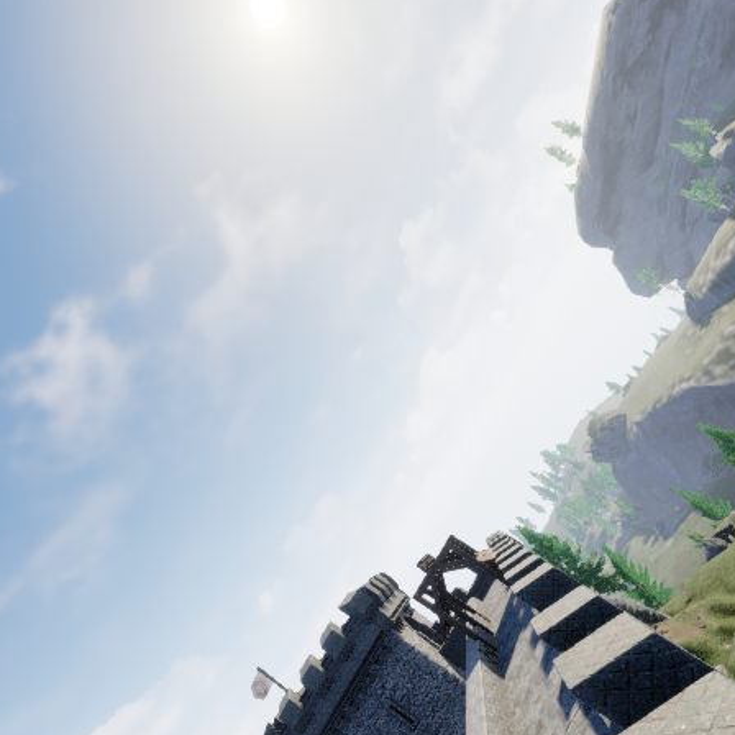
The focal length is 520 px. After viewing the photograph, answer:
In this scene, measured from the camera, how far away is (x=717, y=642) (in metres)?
26.5

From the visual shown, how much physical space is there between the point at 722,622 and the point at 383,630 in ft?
64.9

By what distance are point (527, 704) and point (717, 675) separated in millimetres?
11914

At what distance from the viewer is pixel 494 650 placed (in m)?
21.9

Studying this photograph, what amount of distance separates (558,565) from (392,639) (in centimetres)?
1637

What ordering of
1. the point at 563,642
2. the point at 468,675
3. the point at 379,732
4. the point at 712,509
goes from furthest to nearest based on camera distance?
the point at 712,509 → the point at 379,732 → the point at 468,675 → the point at 563,642

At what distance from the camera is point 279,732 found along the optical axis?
3176 cm

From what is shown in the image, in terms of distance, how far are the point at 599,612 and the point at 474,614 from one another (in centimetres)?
2083

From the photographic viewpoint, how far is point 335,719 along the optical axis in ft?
103

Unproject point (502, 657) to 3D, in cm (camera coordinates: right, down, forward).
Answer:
(564, 1202, 2053)

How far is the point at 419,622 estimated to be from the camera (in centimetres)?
3825

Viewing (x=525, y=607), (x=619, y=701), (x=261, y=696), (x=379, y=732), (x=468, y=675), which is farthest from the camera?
(x=261, y=696)

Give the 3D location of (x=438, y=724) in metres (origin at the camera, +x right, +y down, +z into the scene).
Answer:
(4.50, 22.26, 30.64)

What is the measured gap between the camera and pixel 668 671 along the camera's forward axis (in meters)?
6.17

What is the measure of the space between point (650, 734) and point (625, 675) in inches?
79.7

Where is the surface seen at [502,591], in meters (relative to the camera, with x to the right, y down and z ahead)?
(8.23, 13.60, 30.33)

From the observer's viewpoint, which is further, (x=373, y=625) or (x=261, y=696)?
(x=261, y=696)

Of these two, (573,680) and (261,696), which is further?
(261,696)

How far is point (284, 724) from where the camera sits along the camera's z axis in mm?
31859

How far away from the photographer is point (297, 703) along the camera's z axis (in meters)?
31.8

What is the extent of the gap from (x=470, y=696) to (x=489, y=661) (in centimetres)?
310

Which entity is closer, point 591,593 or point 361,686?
point 591,593

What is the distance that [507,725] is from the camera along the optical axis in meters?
13.9
